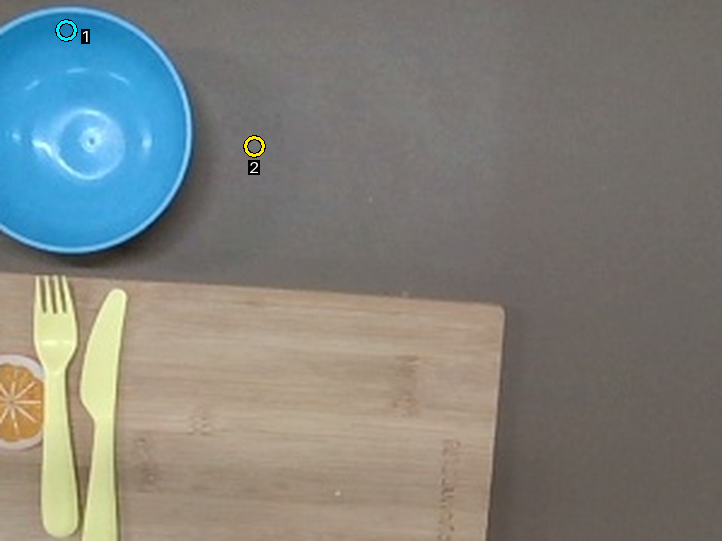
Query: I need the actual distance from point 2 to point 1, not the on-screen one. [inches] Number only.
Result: 5
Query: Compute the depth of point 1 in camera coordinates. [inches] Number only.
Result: 21
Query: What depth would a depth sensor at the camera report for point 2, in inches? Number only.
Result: 23
